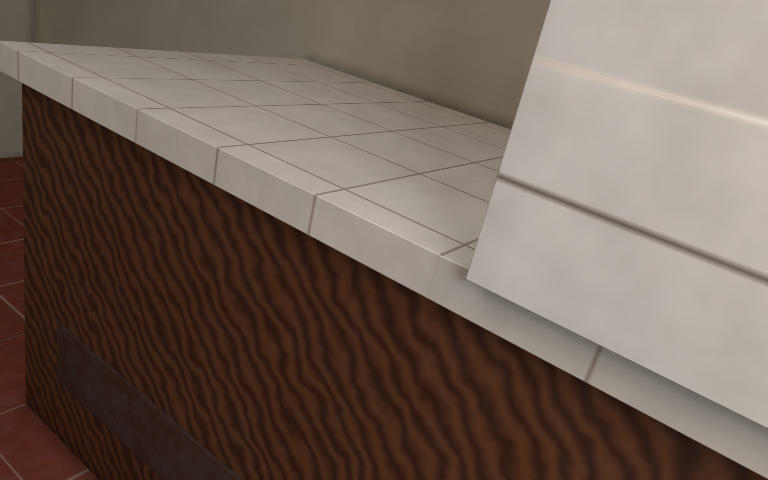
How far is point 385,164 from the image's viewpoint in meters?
1.016

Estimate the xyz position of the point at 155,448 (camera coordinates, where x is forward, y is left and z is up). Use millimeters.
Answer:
(1228, 465, -424)

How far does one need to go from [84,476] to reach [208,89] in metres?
0.948

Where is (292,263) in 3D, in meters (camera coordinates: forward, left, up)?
(0.899, 0.136, -0.035)

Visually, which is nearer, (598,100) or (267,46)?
(598,100)

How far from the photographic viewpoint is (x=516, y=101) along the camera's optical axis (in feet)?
5.196

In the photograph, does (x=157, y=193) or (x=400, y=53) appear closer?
(x=157, y=193)

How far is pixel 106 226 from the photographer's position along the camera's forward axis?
1.180 metres

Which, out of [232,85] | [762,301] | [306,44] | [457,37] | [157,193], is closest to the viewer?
[762,301]

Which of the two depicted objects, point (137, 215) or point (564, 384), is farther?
point (137, 215)

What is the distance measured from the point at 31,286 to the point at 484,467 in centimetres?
117.7

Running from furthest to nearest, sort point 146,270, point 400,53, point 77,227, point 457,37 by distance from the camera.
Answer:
point 400,53
point 457,37
point 77,227
point 146,270

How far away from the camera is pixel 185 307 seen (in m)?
1.080

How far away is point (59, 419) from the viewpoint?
1.480 meters

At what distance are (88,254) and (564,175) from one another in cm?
103.0

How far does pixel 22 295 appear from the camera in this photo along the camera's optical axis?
6.612 feet

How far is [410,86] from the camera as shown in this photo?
176.1 cm

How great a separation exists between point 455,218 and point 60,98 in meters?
0.797

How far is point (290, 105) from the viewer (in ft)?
4.183

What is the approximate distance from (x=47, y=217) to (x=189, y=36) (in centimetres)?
119.8

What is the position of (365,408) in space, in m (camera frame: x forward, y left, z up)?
(0.870, 0.027, -0.243)

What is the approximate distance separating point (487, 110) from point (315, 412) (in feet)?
3.319

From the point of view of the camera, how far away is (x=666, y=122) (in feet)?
1.687
